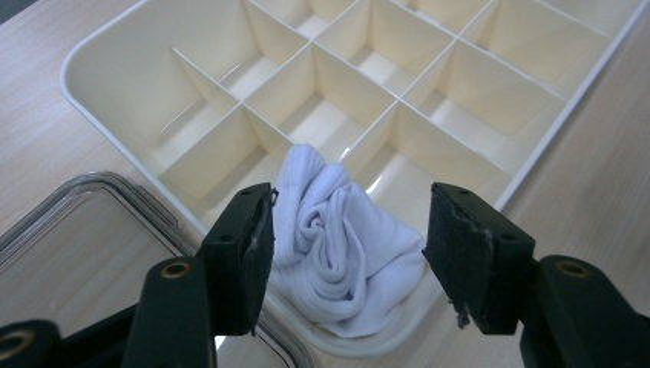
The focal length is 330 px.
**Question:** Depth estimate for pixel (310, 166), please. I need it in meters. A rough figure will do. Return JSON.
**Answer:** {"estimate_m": 0.14}

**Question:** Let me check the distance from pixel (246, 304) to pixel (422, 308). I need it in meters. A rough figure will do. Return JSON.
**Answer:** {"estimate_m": 0.07}

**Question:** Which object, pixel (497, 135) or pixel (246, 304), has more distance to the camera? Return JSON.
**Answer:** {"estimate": "pixel (497, 135)"}

